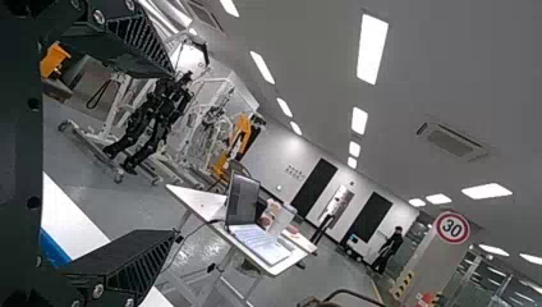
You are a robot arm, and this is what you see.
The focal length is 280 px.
I'd like the distance from the camera to pixel (313,30). Answer in a sentence.
It's roughly 3.5m from the lens.
Tell me the distance from the viewpoint to pixel (65,157). Tell me briefly.
Roughly 2.6m from the viewpoint.
How far from the camera would you say pixel (444,102) is? Tell me briefly.
3.2m, roughly.
